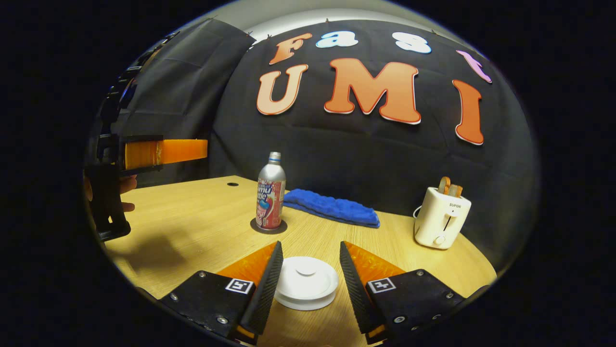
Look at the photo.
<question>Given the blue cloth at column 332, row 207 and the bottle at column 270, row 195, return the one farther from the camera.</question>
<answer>I think the blue cloth.</answer>
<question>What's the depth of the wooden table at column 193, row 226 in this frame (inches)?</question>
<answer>Its depth is about 10.8 in.</answer>
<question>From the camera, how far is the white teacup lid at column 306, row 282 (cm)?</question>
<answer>That's 13.2 cm.</answer>
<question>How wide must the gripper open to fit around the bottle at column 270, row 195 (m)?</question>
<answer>About 0.061 m.</answer>
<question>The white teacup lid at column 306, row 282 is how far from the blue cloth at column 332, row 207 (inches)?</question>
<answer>15.2 in or so.</answer>
